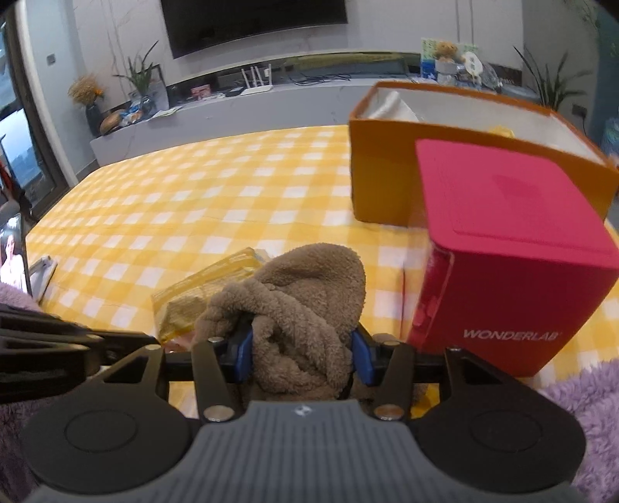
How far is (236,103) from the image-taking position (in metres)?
1.613

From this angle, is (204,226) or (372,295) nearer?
(372,295)

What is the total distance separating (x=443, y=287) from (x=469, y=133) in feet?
0.550

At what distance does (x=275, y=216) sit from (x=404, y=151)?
161 mm

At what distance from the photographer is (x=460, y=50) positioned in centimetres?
124.2

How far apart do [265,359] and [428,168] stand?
5.06 inches

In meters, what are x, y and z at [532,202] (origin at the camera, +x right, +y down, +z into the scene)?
(0.116, -0.030, 0.112)

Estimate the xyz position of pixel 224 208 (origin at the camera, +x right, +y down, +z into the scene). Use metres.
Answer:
(-0.103, -0.069, 0.358)

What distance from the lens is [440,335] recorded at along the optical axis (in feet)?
0.458

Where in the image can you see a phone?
(16, 251)

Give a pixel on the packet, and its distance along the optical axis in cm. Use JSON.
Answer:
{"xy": [205, 286], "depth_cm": 21.8}

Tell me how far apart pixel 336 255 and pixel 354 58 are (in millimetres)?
1915

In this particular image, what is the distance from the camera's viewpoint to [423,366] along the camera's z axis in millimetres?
82

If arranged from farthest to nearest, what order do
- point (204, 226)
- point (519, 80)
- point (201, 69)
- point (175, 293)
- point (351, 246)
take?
point (201, 69) > point (519, 80) > point (204, 226) > point (351, 246) > point (175, 293)

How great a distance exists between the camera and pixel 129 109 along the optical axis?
183.7 centimetres

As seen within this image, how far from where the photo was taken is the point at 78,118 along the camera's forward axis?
1.823 m

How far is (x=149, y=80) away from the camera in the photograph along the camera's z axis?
167.2cm

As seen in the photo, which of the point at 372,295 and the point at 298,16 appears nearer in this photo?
the point at 372,295

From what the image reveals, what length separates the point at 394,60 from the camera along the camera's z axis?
1.464m
